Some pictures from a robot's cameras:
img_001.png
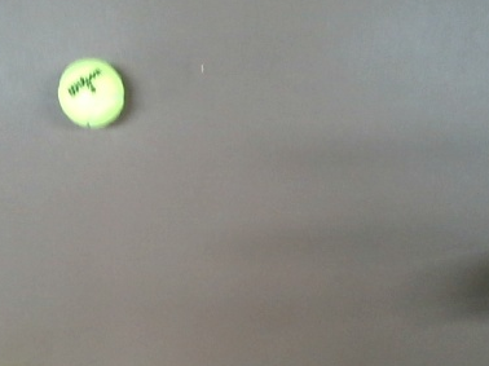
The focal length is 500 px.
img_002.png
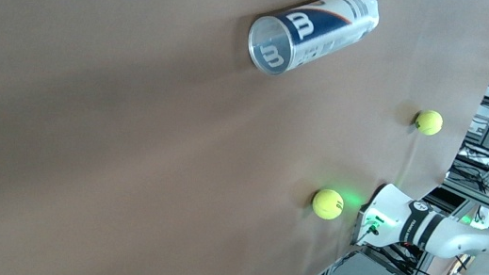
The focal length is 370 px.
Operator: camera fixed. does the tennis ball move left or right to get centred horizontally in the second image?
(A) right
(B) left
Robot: B
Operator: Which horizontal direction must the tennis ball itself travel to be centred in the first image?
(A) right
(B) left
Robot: A
